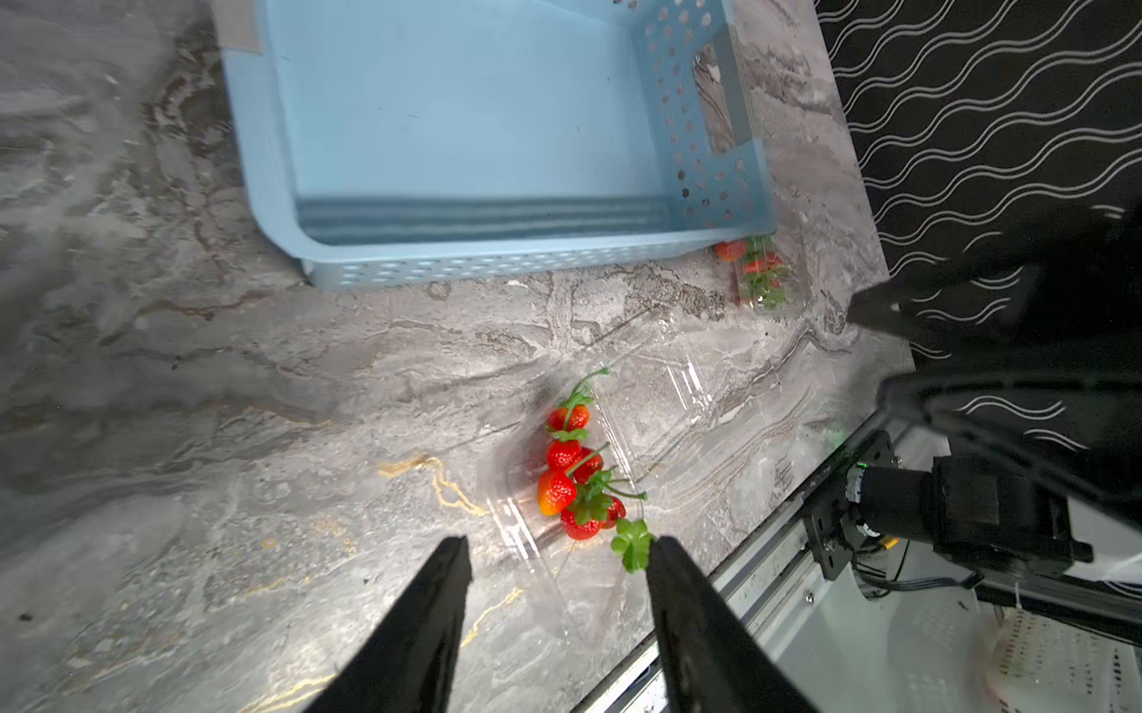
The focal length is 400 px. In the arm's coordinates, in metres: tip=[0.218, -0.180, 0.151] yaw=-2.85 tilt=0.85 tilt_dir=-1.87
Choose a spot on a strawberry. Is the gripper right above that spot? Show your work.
Strawberry: at (557, 486)
Going straight down, the gripper lands at: (422, 493)
Gap right in the picture ≈ 0.071 m
Gap up in the picture ≈ 0.002 m
Picture right, in the arm's axes = (cos(yaw), sin(yaw)) = (cos(-2.85), sin(-2.85)) = (-0.958, -0.287)
Picture up, in the arm's axes = (-sin(yaw), cos(yaw)) = (0.287, -0.958)
Move = gap right * picture right + gap up * picture up = 0.071 * (-0.958, -0.287) + 0.002 * (0.287, -0.958) = (-0.067, -0.022) m
New position = tip + move = (0.218, -0.180) + (-0.067, -0.022) = (0.151, -0.202) m
Length of the move = sqrt((-0.067)^2 + (-0.022)^2) = 0.071 m
Lined up (within 0.02 m)? 0.071 >= 0.02, so no
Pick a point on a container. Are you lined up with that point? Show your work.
Container: at (652, 399)
Going straight down, the gripper lands at: (422, 493)
Gap right in the picture ≈ 0.166 m
Gap up in the picture ≈ 0.053 m
Picture right, in the arm's axes = (cos(yaw), sin(yaw)) = (cos(-2.85), sin(-2.85)) = (-0.958, -0.287)
Picture up, in the arm's axes = (-sin(yaw), cos(yaw)) = (0.287, -0.958)
Move = gap right * picture right + gap up * picture up = 0.166 * (-0.958, -0.287) + 0.053 * (0.287, -0.958) = (-0.144, -0.098) m
New position = tip + move = (0.218, -0.180) + (-0.144, -0.098) = (0.074, -0.278) m
Length of the move = sqrt((-0.144)^2 + (-0.098)^2) = 0.174 m
Lined up (within 0.02 m)? 0.174 >= 0.02, so no
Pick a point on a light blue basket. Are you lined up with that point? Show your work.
Light blue basket: at (461, 137)
Going straight down, the gripper lands at: (422, 493)
Gap right in the picture ≈ 0.009 m
Gap up in the picture ≈ 0.201 m
Picture right, in the arm's axes = (cos(yaw), sin(yaw)) = (cos(-2.85), sin(-2.85)) = (-0.958, -0.287)
Picture up, in the arm's axes = (-sin(yaw), cos(yaw)) = (0.287, -0.958)
Move = gap right * picture right + gap up * picture up = 0.009 * (-0.958, -0.287) + 0.201 * (0.287, -0.958) = (0.049, -0.195) m
New position = tip + move = (0.218, -0.180) + (0.049, -0.195) = (0.267, -0.375) m
Length of the move = sqrt(0.049^2 + (-0.195)^2) = 0.201 m
Lined up (within 0.02 m)? 0.201 >= 0.02, so no
